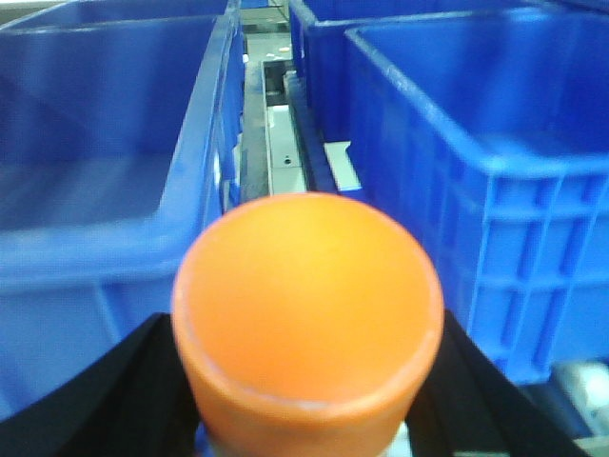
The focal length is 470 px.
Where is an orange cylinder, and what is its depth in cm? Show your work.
Pixel: (307, 295)
Endpoints: (172, 324), (442, 324)
Span in pixels = 442 - 172 = 270 px
Physical span ~ 4.6 cm
Depth = focal length * physical span / span in pixels = 470 * 4.6 / 270 = 8.0 cm
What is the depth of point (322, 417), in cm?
7.1
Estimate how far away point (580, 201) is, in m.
0.251
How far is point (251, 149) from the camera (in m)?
0.618
